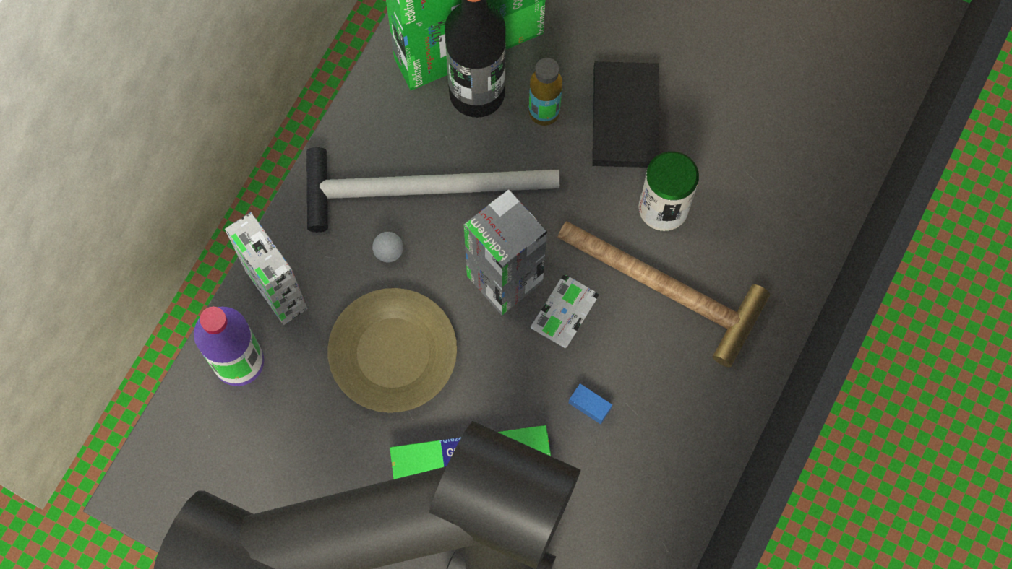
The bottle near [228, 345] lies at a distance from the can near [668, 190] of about 0.57 m.
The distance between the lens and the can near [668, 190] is 1.95 m.
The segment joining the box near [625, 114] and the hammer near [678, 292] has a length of 0.26 m.
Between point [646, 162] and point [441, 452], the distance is 0.48 m.
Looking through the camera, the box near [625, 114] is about 2.09 m away.
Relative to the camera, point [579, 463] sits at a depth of 1.97 m.
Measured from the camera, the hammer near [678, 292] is 2.01 m away.
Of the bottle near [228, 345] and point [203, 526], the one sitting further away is the bottle near [228, 345].
